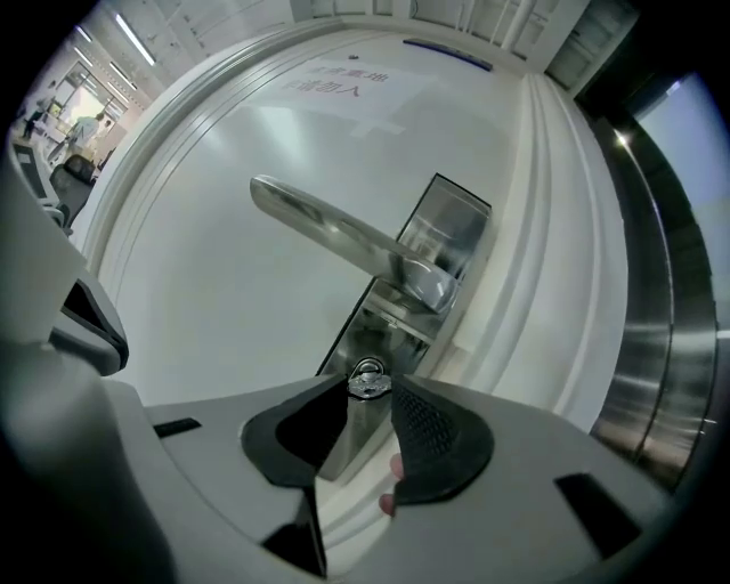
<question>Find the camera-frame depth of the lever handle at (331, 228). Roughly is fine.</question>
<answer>3 in</answer>
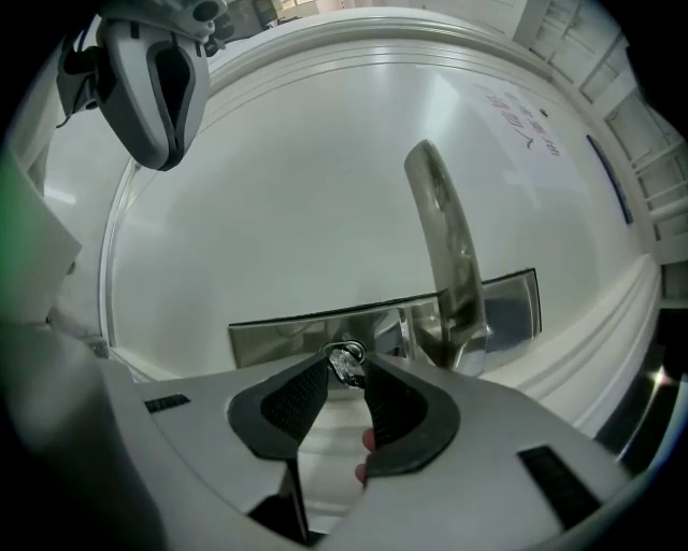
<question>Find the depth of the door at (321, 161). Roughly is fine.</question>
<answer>6 in</answer>
